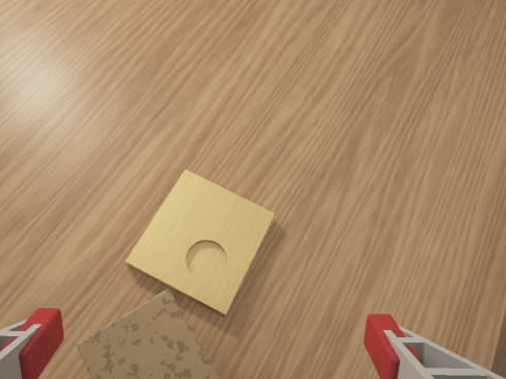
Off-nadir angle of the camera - 27°
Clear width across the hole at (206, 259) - 2.4 cm
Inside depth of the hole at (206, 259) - 0.4 cm
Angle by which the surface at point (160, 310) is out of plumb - 90°
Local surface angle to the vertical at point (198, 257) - 90°
